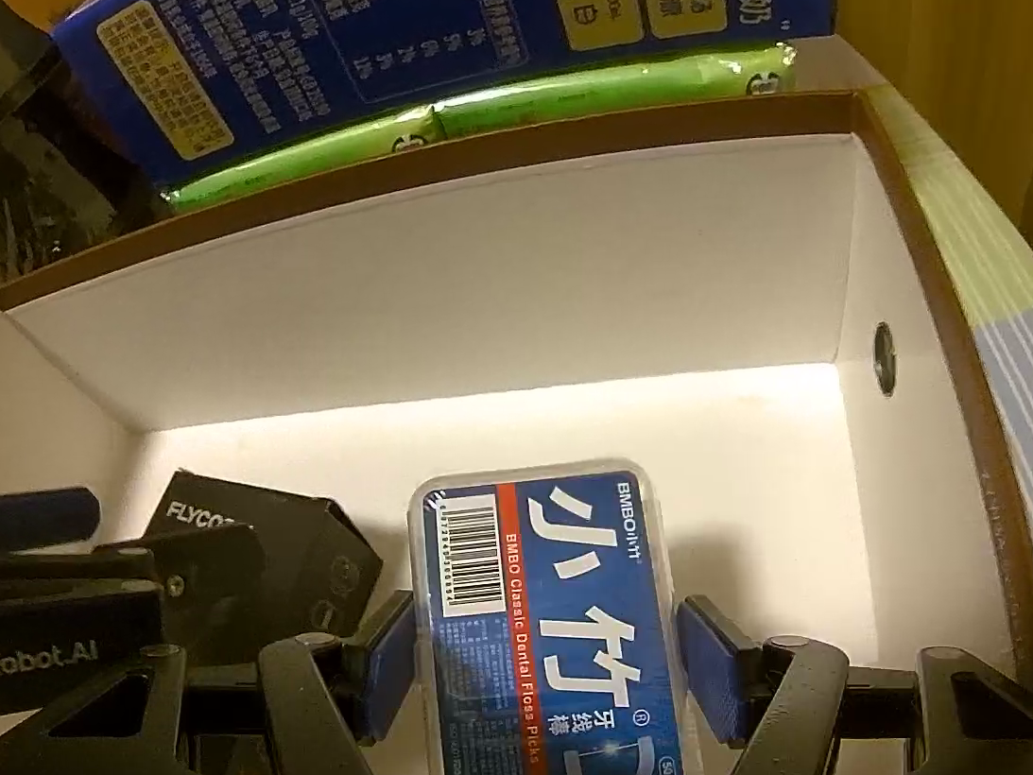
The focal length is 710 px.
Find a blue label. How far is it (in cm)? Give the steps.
Location: (554, 687)
Opposite edges: (434, 663), (663, 630)
Apparent size = sqrt((663 - 434)^2 + (663 - 630)^2) = 231 px
Actual size: about 4.3 cm
Depth = focal length * actual size / apparent size = 710 * 4.3 / 231 = 13.2 cm
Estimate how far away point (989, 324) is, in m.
0.241
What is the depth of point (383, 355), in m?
0.255
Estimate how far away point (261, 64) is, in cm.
21.2
